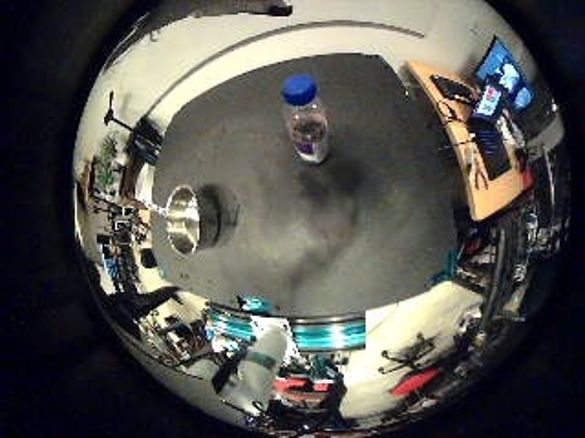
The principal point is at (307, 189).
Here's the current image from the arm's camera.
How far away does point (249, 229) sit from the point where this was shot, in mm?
313mm
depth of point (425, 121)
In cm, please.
45.0cm
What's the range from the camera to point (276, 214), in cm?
32.6cm
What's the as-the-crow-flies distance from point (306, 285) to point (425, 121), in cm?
71.4cm
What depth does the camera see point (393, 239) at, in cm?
35.4cm
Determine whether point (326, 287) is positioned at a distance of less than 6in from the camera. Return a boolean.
false
